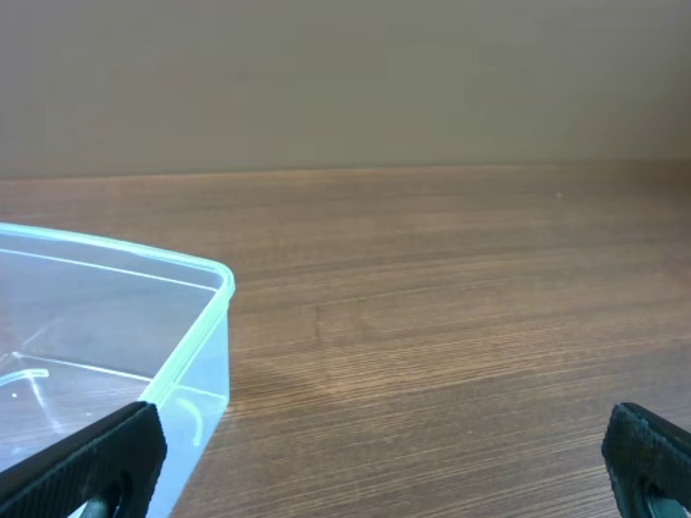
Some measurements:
Give me the depth of the container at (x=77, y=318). I need it in cm.
Answer:
28.9
In the photo, does the container appear to the left of the hand? Yes or no?
Answer:
Yes.
